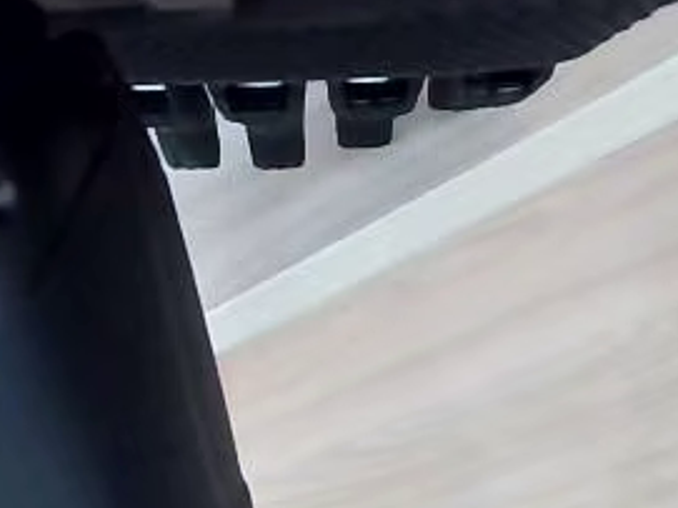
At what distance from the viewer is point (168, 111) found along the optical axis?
0.103 meters

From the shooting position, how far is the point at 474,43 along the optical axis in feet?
0.238

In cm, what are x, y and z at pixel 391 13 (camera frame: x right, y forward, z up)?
(0.4, 6.3, 2.0)

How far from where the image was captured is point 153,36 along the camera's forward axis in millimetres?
66

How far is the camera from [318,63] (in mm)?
78

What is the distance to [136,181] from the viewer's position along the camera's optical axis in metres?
0.062

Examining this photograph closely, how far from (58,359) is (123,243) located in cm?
1.1

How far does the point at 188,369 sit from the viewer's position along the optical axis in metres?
0.068

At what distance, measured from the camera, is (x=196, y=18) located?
0.063 m

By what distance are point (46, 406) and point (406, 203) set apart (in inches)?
5.46

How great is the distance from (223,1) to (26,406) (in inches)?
1.36

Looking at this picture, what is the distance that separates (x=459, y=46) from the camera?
0.241 feet

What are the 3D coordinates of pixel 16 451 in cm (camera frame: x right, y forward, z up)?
(-2.3, 5.3, -1.4)

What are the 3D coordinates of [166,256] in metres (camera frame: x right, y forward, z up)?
(-0.015, 0.066, 0.000)

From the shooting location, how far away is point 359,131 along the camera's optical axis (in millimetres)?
151
